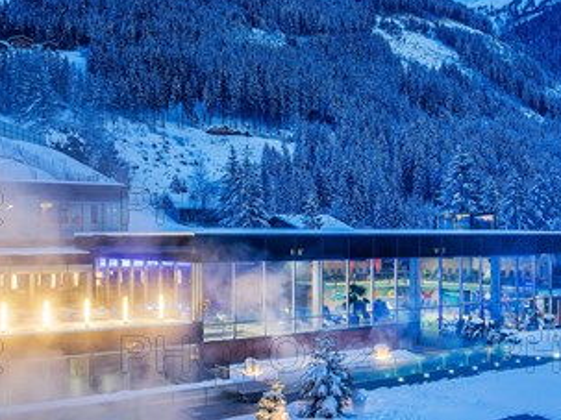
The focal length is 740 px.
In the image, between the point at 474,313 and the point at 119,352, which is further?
the point at 474,313

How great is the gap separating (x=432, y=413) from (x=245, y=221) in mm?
36993

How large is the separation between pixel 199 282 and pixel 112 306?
3614mm

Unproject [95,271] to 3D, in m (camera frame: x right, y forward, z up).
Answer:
(-6.43, 25.72, -2.14)

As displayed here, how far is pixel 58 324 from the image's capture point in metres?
21.1

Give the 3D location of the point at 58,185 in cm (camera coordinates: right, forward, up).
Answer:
(-889, 2993, 94)

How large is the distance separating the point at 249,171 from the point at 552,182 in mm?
32220

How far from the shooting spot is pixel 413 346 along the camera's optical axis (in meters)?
27.9

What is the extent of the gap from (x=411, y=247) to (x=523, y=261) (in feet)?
22.9

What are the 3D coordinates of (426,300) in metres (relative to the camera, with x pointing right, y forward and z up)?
(5.93, 29.51, -3.68)

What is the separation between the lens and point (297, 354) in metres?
24.9

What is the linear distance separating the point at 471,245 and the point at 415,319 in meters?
4.41

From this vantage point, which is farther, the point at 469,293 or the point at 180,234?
the point at 469,293

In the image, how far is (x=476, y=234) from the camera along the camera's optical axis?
30554 mm

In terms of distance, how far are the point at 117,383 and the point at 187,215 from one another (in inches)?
1907

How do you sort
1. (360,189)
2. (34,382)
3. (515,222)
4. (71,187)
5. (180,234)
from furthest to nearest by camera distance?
(360,189)
(515,222)
(71,187)
(180,234)
(34,382)

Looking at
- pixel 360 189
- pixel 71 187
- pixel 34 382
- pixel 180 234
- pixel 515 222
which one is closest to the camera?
pixel 34 382

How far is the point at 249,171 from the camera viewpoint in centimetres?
5687

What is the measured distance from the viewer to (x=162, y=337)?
21880 millimetres

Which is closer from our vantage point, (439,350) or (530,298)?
(439,350)

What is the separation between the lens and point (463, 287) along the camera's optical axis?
3087cm

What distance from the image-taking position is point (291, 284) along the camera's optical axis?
25.9 m

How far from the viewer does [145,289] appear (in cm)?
2493
